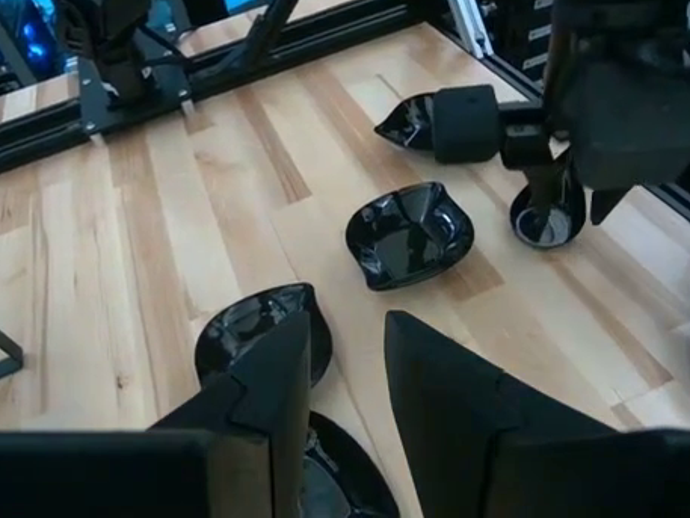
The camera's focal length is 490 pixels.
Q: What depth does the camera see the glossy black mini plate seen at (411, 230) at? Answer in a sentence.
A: The glossy black mini plate seen at (411, 230) sits 36.0 centimetres from the camera.
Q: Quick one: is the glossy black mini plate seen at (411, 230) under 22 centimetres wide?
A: Yes
